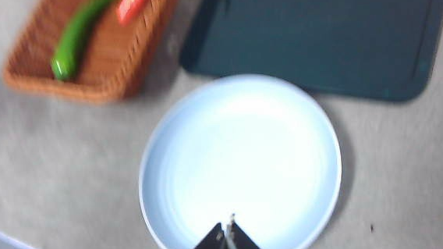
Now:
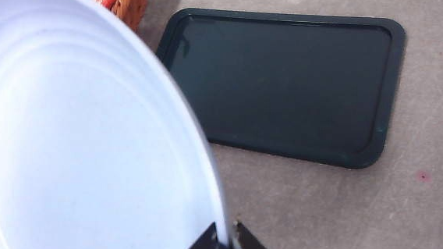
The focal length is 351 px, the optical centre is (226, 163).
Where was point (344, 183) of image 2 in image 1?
[386, 117]
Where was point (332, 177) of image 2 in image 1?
[373, 114]
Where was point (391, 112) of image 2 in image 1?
[435, 48]
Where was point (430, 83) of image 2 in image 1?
out of view
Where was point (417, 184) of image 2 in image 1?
out of view
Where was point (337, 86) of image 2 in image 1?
[379, 26]
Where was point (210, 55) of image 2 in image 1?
[252, 5]
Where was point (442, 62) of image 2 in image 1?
out of view
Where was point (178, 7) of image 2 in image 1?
out of view
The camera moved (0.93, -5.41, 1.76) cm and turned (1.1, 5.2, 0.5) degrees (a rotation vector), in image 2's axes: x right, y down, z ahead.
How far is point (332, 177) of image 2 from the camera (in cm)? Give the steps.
In image 1: (373, 114)
Lens distortion: small
With the camera's turn undone = (373, 114) rotated by (-1.1, -5.2, -0.5) degrees = (336, 121)
Parallax in y = 121 - 177 = -56 px
Pixels from centre = 121 - 163 = -42 px
Depth = (focal length * move down - pixels from centre * move ahead) / parallax = (351 * (-5.41) - (-42) * 1.76) / (-56) = (-1898.91 - (-73.92)) / (-56) = -1824.99 / (-56) = 32.6 cm
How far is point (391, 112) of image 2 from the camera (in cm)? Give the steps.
In image 1: (435, 48)
Lens distortion: small
With the camera's turn undone = (435, 48) rotated by (-1.1, -5.2, -0.5) degrees = (392, 59)
Parallax in y = 59 - 112 = -53 px
Pixels from centre = 59 - 163 = -104 px
Depth = (focal length * move down - pixels from centre * move ahead) / parallax = (351 * (-5.41) - (-104) * 1.76) / (-53) = (-1898.91 - (-183.04)) / (-53) = -1715.87 / (-53) = 32.4 cm
